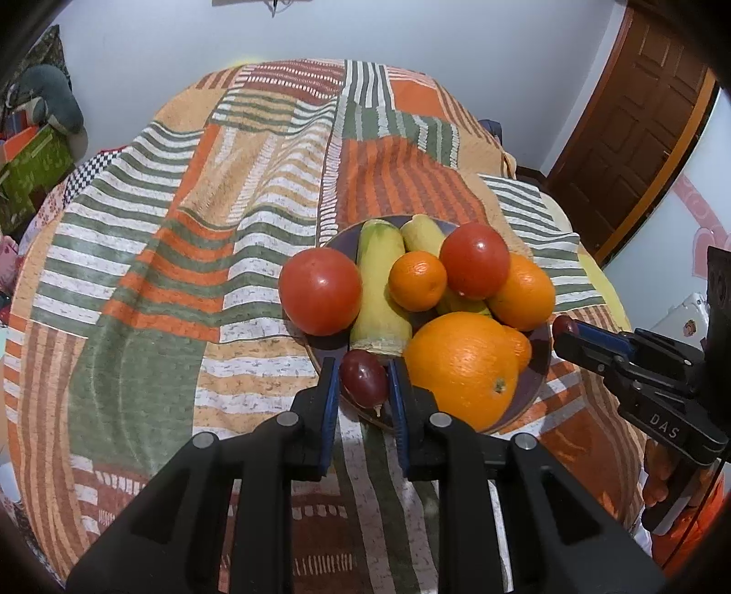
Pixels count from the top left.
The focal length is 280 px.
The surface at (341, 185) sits 27 centimeters from the camera.
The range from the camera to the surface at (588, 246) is 149 centimeters.
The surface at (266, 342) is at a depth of 17 centimeters.
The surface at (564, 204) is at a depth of 164 centimeters.
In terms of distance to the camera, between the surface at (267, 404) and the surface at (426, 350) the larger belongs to the surface at (267, 404).
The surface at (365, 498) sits 12 centimeters from the camera.
